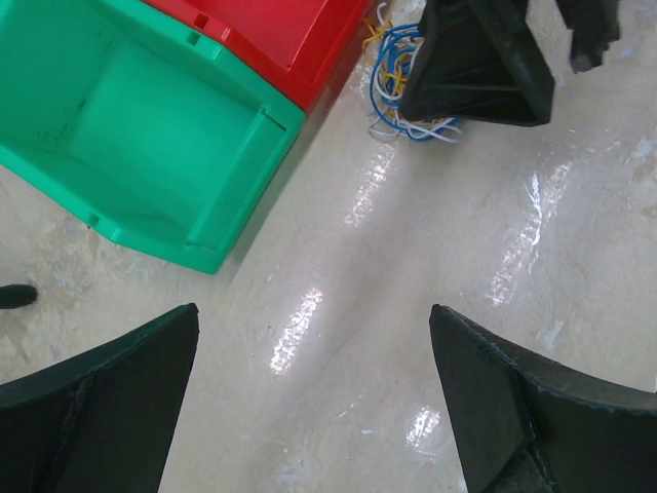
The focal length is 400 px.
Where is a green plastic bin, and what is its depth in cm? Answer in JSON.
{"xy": [133, 118], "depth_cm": 29.9}
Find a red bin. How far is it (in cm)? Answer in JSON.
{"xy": [291, 28], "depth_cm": 28.1}
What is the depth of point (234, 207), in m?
0.250
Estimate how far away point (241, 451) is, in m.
0.283
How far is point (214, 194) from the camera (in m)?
0.243
